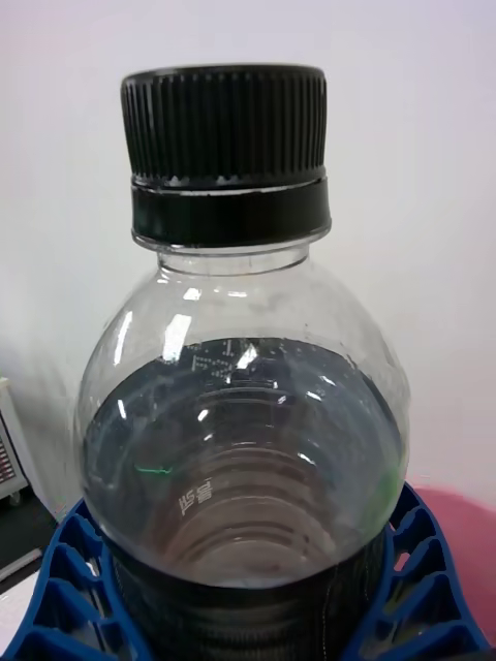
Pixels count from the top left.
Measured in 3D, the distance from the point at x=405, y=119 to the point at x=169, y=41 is twenty-five centimetres.
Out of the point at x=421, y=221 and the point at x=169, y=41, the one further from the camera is the point at x=169, y=41.
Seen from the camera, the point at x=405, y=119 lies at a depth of twenty-seven centimetres.
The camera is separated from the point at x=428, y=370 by thirty-one centimetres.
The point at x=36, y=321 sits ninety-one centimetres from the camera.
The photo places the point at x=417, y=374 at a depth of thirty-two centimetres.
